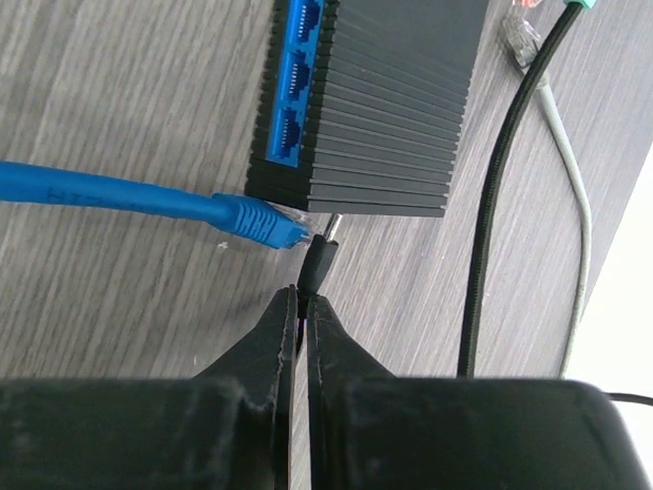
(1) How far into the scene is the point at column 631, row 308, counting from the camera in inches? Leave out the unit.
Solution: 16.9
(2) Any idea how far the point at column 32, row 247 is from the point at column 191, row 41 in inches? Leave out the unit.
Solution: 2.4
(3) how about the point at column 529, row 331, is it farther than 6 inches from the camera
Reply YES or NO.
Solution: YES.
